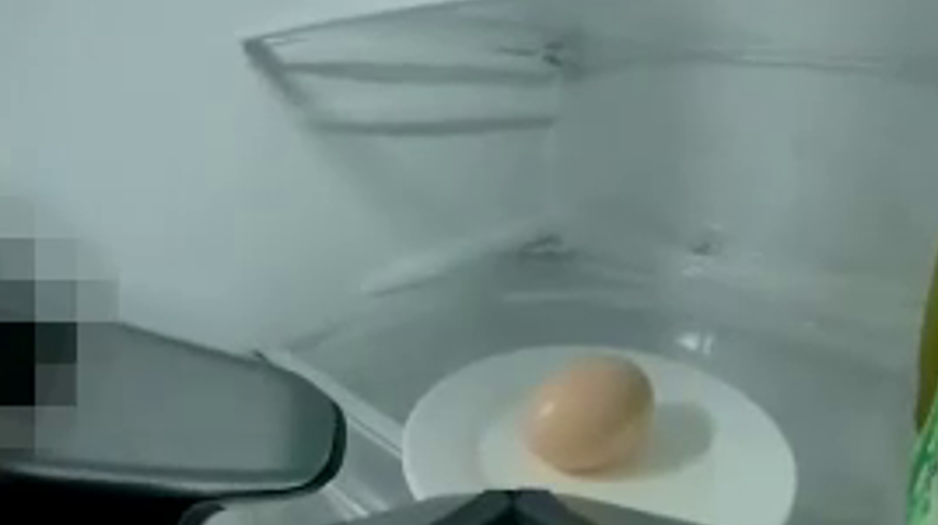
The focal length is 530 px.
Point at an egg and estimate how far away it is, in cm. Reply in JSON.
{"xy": [589, 425], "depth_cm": 18.2}
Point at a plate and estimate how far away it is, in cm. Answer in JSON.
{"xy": [719, 460], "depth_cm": 19.5}
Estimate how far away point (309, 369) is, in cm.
26.4
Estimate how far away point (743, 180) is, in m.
0.369
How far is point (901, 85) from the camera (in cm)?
28.8
